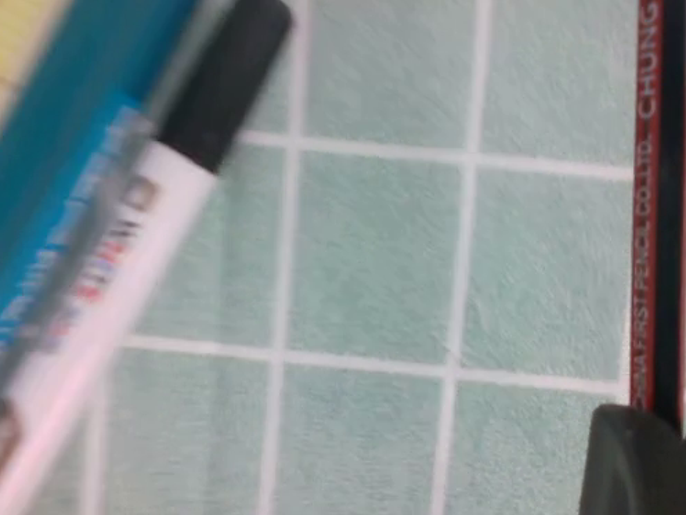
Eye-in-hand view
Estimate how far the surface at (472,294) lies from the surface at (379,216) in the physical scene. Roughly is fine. About 3 cm apart.
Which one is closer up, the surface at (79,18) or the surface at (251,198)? The surface at (79,18) is nearer the lens.
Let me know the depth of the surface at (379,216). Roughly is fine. Maybe 19 cm.
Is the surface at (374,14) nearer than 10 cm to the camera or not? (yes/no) No
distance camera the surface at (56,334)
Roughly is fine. 18 cm, roughly.
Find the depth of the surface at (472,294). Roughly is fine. Looks like 19 cm.
